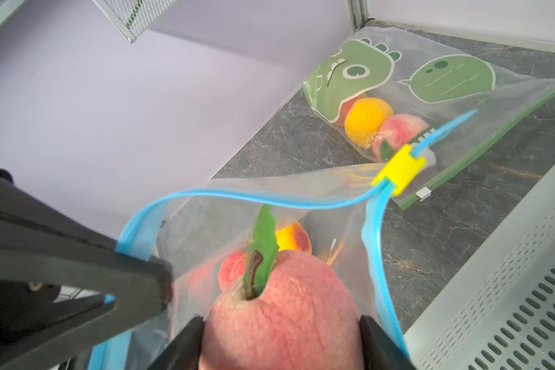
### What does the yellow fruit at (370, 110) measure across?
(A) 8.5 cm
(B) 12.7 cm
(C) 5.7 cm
C

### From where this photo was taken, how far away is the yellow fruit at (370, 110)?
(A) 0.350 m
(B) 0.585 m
A

